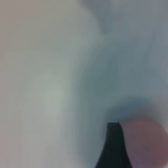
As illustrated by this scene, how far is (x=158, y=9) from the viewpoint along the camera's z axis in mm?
200

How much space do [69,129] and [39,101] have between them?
5.6cm

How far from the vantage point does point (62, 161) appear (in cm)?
26.2

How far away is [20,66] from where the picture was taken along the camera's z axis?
0.215 m

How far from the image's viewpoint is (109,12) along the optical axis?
19.9cm

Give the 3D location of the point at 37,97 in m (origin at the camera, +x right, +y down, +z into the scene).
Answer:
(-0.059, 0.017, 0.228)

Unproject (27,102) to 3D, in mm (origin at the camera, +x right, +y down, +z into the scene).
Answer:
(-71, 23, 230)

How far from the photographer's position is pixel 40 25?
7.92 inches

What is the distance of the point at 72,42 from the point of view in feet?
0.696

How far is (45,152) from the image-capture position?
257mm

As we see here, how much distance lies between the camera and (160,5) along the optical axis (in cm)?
19.8

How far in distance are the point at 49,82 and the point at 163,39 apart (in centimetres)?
14.7

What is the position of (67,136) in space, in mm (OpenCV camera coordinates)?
(-23, 72, 250)

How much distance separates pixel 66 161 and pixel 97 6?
0.211m

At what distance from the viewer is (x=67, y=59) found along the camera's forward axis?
217 mm

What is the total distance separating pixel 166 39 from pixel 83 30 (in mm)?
97

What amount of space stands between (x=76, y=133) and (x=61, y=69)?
90mm

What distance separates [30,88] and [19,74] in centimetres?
2.2
